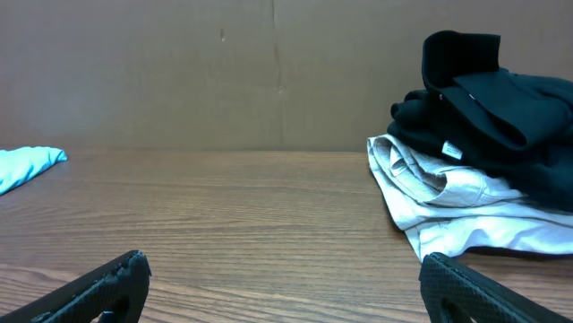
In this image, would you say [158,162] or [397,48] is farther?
[158,162]

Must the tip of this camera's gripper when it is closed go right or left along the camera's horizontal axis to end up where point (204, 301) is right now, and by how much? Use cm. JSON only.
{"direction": "left", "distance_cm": 8.3}

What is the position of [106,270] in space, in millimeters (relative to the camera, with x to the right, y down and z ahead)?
(-47, 29, 76)

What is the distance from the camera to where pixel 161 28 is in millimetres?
556

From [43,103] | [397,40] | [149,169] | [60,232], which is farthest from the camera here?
[43,103]

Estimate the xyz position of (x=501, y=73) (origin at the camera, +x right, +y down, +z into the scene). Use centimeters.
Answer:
(26.8, -10.7, 35.4)

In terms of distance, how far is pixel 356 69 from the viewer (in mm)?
553

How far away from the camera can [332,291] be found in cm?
30.6

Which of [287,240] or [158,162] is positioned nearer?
[287,240]

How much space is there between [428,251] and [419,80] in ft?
1.14

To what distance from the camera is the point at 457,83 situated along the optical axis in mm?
363

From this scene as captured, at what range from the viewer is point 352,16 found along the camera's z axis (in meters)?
0.51

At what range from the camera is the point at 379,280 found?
0.32 metres

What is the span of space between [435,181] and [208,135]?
0.47 m

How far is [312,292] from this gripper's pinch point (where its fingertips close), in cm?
23.8

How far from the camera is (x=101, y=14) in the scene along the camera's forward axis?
0.56 meters

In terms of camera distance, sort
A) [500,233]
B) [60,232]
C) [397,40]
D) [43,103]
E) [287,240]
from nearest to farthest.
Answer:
1. [500,233]
2. [287,240]
3. [60,232]
4. [397,40]
5. [43,103]

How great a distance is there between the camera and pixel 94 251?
0.38 m

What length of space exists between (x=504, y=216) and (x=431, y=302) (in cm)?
29.6

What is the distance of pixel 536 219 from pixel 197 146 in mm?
606

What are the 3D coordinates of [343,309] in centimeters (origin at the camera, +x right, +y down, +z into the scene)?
(5.9, 14.8, 28.6)

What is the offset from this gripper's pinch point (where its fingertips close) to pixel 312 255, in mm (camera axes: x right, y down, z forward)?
(35, 81, 260)

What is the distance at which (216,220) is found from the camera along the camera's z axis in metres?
0.43

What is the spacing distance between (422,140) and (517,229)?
5.92 inches

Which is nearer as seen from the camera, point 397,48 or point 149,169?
point 397,48

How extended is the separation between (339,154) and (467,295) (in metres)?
0.55

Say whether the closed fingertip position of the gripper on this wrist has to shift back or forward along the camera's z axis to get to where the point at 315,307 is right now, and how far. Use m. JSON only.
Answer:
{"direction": "forward", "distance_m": 0.196}
